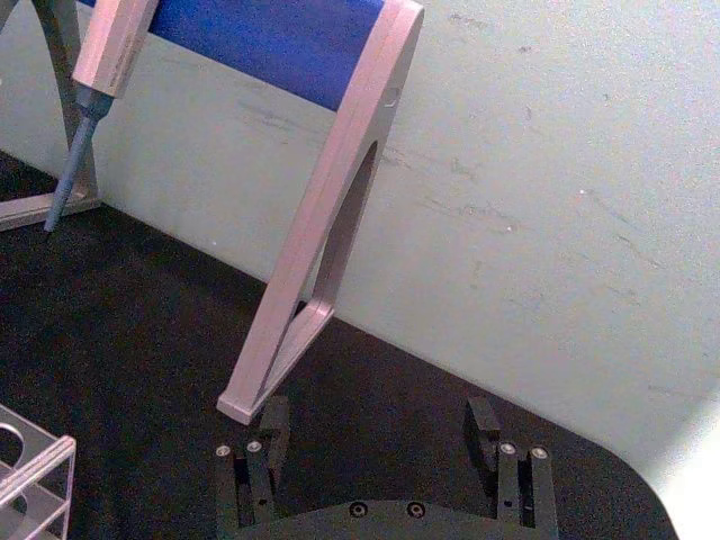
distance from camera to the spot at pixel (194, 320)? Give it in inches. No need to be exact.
Approximately 14 inches.
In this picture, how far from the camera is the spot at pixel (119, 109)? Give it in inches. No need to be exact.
18 inches, roughly.
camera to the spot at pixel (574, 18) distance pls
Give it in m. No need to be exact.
0.32 metres from the camera.
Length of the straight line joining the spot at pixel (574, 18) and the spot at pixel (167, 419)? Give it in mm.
396 millimetres or so.
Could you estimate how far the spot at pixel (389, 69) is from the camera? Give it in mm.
245 millimetres from the camera.
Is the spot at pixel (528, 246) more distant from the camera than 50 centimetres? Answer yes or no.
No
